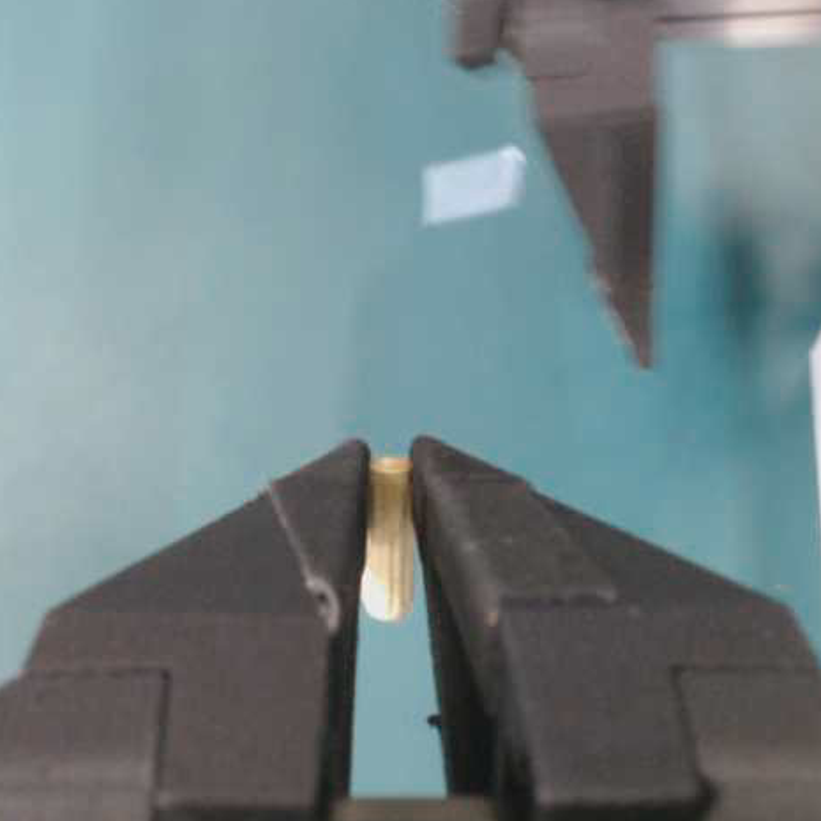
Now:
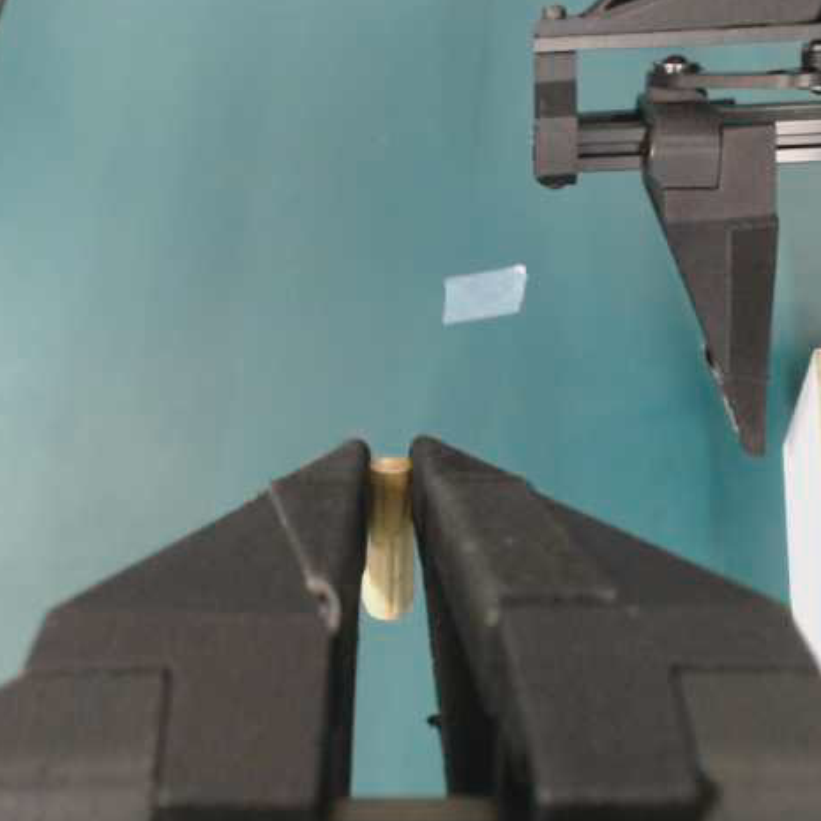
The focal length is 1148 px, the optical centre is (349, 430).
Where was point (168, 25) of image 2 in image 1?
out of view
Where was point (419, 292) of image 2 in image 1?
[395, 185]
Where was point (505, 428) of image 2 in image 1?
[505, 342]
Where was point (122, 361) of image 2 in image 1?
[64, 282]
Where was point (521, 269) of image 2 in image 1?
[512, 153]
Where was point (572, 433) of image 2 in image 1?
[581, 345]
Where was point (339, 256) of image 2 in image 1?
[300, 146]
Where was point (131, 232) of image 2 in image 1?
[57, 126]
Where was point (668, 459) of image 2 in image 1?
[688, 369]
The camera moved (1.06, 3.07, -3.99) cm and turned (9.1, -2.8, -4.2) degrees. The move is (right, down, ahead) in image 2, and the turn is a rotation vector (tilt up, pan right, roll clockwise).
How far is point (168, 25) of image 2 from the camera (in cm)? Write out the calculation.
Match in image 1: out of view, so can't triangulate
Depth ≈ 49.5 cm
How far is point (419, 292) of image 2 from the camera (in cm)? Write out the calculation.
Match in image 1: (395, 185)
Lens distortion: small
Corrected for the turn = (395, 185) rotated by (-9.1, 2.8, 4.2) degrees = (461, 376)
Disparity in y = 376 - 292 = 84 px
Pixels from centre = 376 - 430 = -54 px
Depth = (focal length · move down - pixels from centre · move ahead) / disparity = (1148 · 3.07 - (-54) · (-3.99)) / 84 = (3524.36 - 215.46) / 84 = 3308.9 / 84 = 39.4 cm
